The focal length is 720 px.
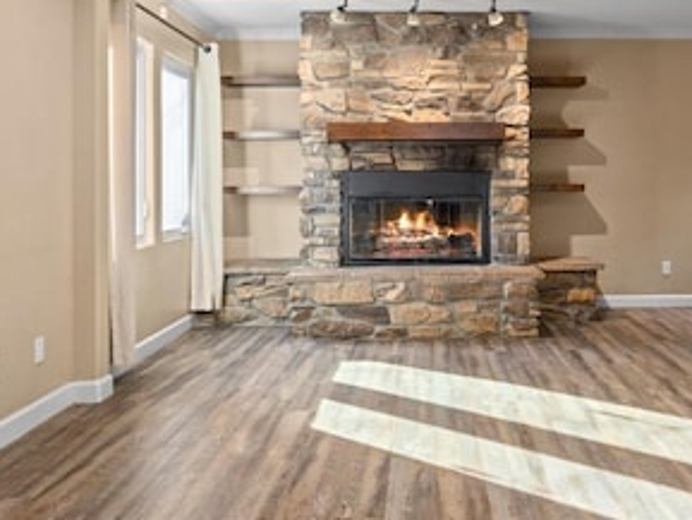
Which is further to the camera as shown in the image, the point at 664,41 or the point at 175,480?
the point at 664,41

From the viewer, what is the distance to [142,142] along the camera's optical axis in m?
5.14

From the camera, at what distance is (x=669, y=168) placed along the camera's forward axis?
20.3 feet

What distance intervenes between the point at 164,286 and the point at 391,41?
2.53m

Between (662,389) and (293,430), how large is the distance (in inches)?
79.1

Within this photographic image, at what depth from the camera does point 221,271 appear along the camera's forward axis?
5870 millimetres

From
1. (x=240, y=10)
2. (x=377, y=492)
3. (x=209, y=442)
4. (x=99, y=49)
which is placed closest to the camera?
(x=377, y=492)

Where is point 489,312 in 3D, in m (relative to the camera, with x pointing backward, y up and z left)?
(-5.30, -0.38, -1.07)

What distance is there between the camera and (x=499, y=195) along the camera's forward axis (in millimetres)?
5669

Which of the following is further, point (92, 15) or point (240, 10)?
point (240, 10)

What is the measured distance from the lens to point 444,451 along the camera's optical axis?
3.13 meters

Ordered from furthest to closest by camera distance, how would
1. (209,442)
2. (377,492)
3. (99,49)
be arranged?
(99,49) > (209,442) > (377,492)

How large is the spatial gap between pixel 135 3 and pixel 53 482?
2740 millimetres

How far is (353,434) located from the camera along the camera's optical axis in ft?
11.1

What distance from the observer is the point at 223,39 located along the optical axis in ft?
20.5

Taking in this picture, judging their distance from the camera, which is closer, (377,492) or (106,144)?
(377,492)

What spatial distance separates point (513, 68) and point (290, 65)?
195 cm

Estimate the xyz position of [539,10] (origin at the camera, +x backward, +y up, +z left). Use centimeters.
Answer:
(-546, 199, -155)

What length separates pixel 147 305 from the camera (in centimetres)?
513

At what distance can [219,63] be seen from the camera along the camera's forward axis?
610 cm

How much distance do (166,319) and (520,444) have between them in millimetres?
3095

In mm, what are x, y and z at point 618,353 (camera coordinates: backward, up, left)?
(-4698, -616, -1824)

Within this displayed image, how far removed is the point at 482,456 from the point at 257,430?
1075 millimetres
